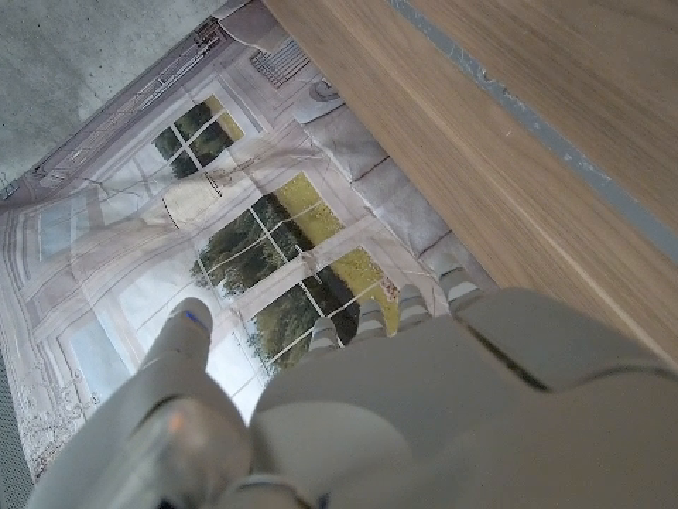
1. Quick one: depth of the point at (88,372)?
A: 0.528 metres B: 0.300 metres
A
2. How far would I have to move to get from the point at (250,407) to the point at (552,37) in a straight line?
A: 0.319 metres B: 0.508 metres C: 0.200 metres D: 0.810 metres
B
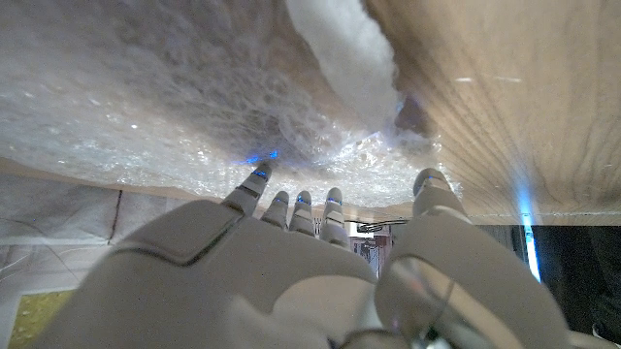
3. Quick one: depth of the point at (539,270)?
A: 4.034 metres B: 2.232 metres C: 7.289 metres D: 1.235 metres
D
4. How far would I have to move to get from the point at (539,270) to the point at (203,41) in a straight line?
A: 3.161 metres B: 1.835 metres
B
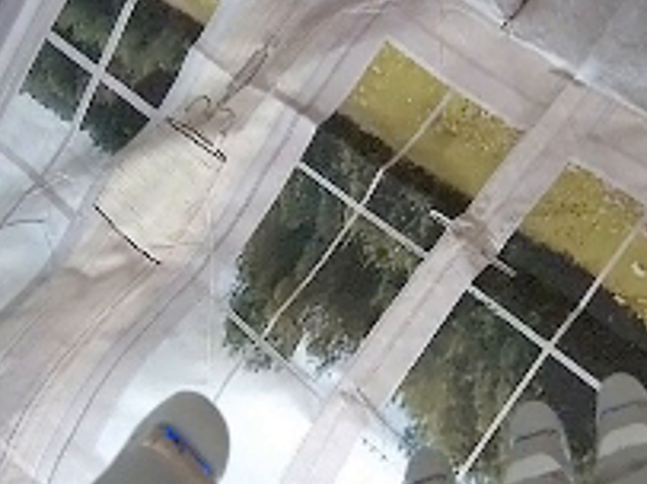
5. Quick one: depth of the point at (390,428)?
A: 0.507 metres B: 0.353 metres C: 0.246 metres
A
6. How far would I have to move to get from the point at (11,390) to the point at (103,58) in a straight line?
A: 0.323 metres B: 0.168 metres
A
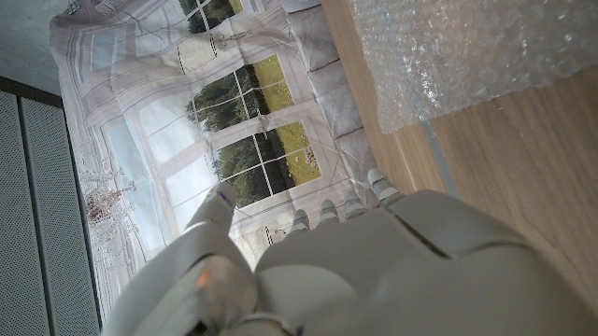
7. Quick one: depth of the point at (328,127)?
A: 1.008 metres B: 1.928 metres C: 0.528 metres D: 3.685 metres
C
8. How far would I have to move to get from the point at (166,222) to the point at (328,127) in a straight line?
A: 0.491 metres B: 0.975 metres
A
